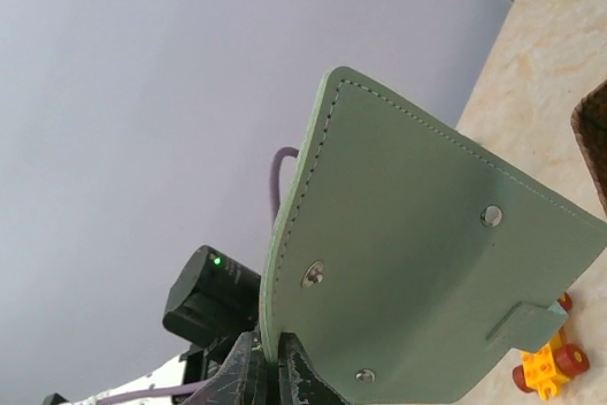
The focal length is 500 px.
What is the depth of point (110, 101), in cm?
70.7
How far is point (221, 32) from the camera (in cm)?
72.6
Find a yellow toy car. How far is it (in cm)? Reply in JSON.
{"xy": [558, 364], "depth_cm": 43.3}
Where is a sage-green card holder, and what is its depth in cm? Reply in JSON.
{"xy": [429, 254], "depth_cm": 15.9}
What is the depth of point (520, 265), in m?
0.18
